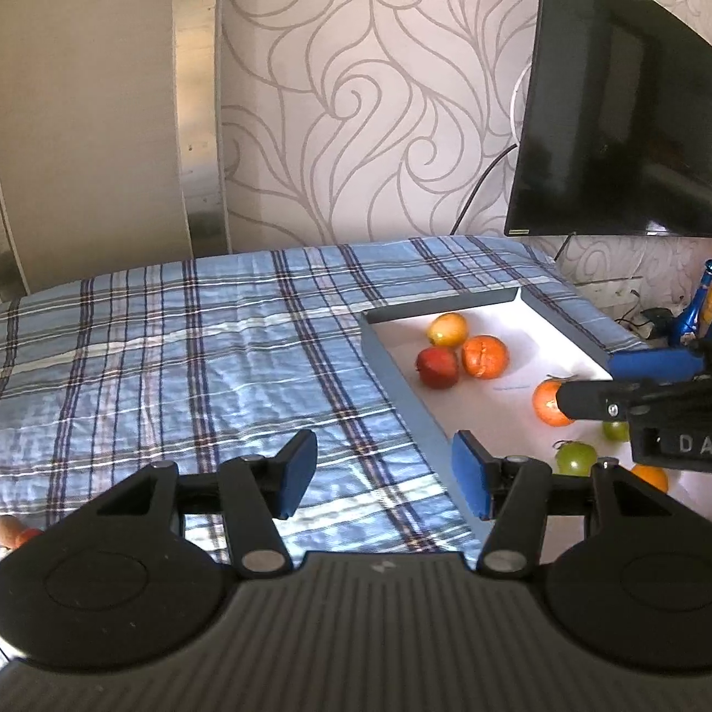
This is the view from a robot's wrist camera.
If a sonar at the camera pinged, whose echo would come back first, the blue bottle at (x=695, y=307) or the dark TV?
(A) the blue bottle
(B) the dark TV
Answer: (B)
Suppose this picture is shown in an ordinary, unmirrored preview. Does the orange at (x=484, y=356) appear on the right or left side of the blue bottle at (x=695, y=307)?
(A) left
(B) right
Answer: (A)
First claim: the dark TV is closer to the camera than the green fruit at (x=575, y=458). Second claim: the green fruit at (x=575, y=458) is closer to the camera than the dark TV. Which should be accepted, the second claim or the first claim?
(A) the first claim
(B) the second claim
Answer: (B)
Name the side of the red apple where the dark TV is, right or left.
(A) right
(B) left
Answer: (A)
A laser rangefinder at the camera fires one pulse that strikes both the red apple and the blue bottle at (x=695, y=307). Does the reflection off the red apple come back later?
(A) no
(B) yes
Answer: (A)
